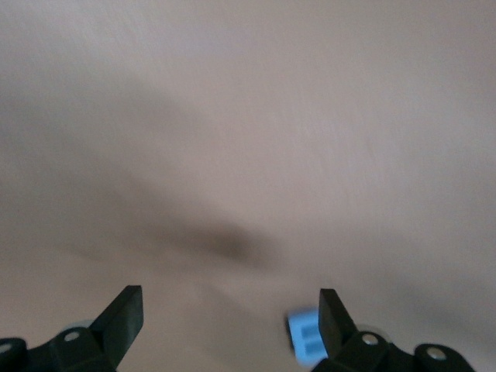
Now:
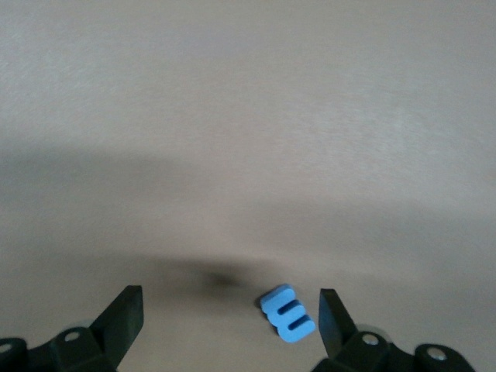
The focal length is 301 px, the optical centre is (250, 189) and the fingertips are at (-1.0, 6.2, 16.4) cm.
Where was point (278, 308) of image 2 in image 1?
[304, 332]
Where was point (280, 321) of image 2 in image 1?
[301, 344]
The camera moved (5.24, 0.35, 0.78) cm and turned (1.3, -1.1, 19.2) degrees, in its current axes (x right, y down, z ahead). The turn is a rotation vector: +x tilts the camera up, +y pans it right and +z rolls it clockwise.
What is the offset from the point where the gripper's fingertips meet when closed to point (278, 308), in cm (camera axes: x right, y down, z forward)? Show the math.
In image 1: (304, 332)
Lens distortion: small
Corrected for the turn = (304, 332) rotated by (-1.3, 1.1, -19.2) degrees = (356, 314)
Parallax in x = 356 − 278 = 78 px
Pixels from centre = 356 − 250 = 106 px
Depth = (focal length × move right − pixels from centre × move ahead) ÷ parallax = (301 × 5.24 − 106 × 0.78) ÷ 78 = (1577.24 − 82.68) ÷ 78 = 1494.56 ÷ 78 = 19.2 cm
Right of the camera = (x − centre x) × depth ÷ focal length = (278 − 250) × 19.2 ÷ 301 = 1.8 cm
Down from the camera = (y − centre y) × depth ÷ focal length = (308 − 189) × 19.2 ÷ 301 = 7.6 cm
From the fingertips = (right, down, depth) − fingertips = (1.8, 7.6, 19.2) − (-1.0, 6.2, 16.4) = (2.8, 1.4, 2.8) cm
Between the fingers? no
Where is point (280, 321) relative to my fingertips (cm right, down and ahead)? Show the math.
In image 1: (301, 344)
Lens distortion: small
Corrected for the turn = (301, 344) rotated by (-1.3, 1.1, -19.2) degrees = (358, 327)
Parallax in x = 358 − 280 = 78 px
Pixels from centre = 358 − 250 = 108 px
Depth = (focal length × move right − pixels from centre × move ahead) ÷ parallax = (301 × 5.24 − 108 × 0.78) ÷ 78 = (1577.24 − 84.24) ÷ 78 = 1493 ÷ 78 = 19.1 cm
Right of the camera = (x − centre x) × depth ÷ focal length = (280 − 250) × 19.1 ÷ 301 = 1.9 cm
Down from the camera = (y − centre y) × depth ÷ focal length = (321 − 189) × 19.1 ÷ 301 = 8.4 cm
From the fingertips = (right, down, depth) − fingertips = (1.9, 8.4, 19.1) − (-1.0, 6.2, 16.4) = (2.9, 2.2, 2.7) cm
Between the fingers? no
